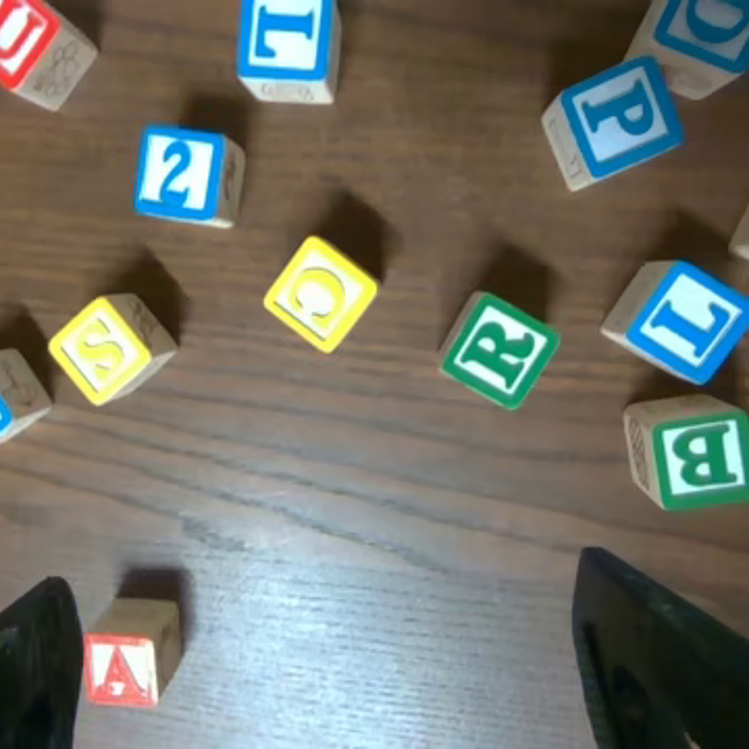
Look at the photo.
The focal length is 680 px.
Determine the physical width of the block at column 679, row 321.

The block at column 679, row 321: about 3.8cm.

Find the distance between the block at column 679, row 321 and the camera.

21.4cm, roughly.

